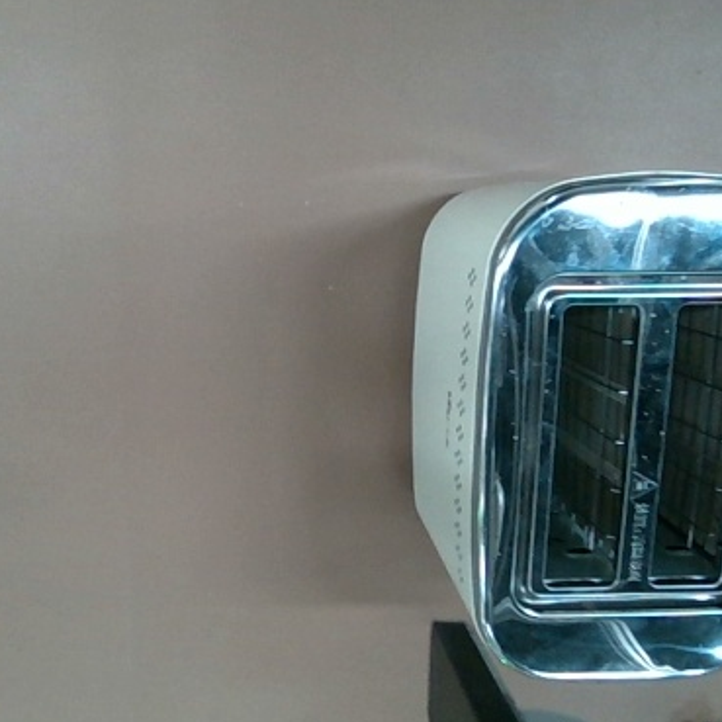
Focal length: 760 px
Looking through the wrist camera, the vertical separation between the gripper's forward line and the toaster at x=617, y=323 is 2.2 in up.
The left/right gap between the gripper fingers and the toaster at x=617, y=323 measures 7.1 in to the right.
Projected onto the approach axis, the distance from the fingertips to the toaster at x=617, y=323 comes to 7.8 in.
